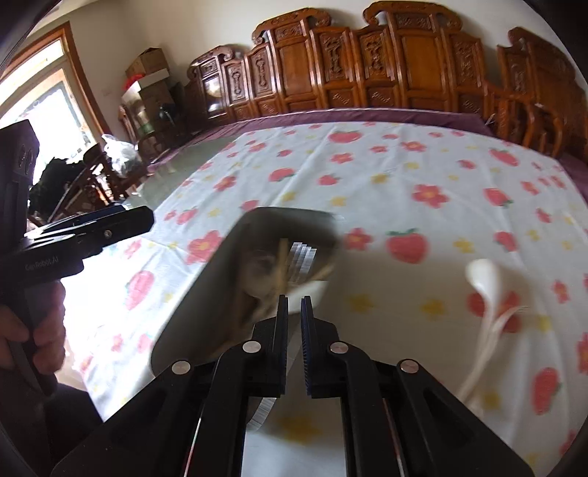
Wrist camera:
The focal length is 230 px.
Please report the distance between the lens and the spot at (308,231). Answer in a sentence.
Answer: The spot at (308,231) appears at a camera distance of 25 centimetres.
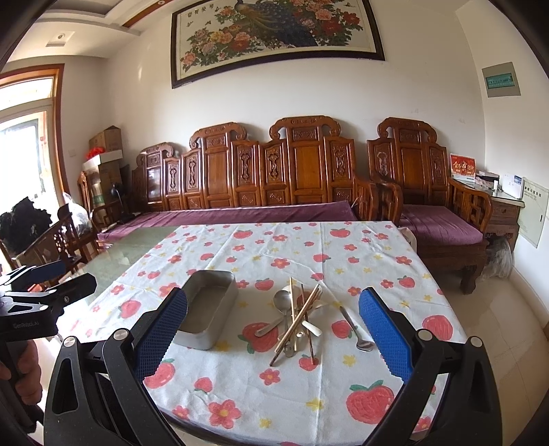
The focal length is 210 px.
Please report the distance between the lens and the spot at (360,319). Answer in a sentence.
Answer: The spot at (360,319) appears at a camera distance of 39 centimetres.
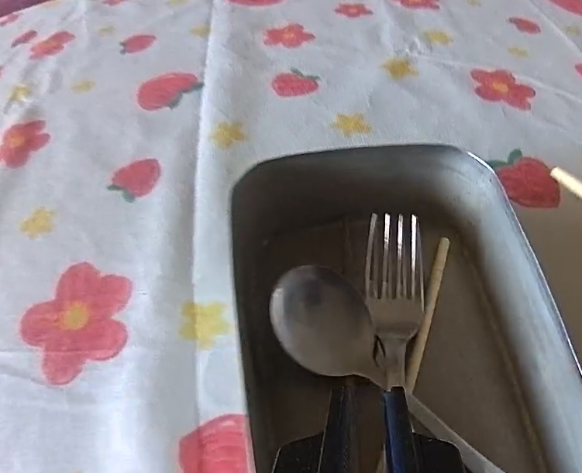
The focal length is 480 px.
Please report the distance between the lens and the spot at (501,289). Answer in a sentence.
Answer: The spot at (501,289) appears at a camera distance of 21 centimetres.
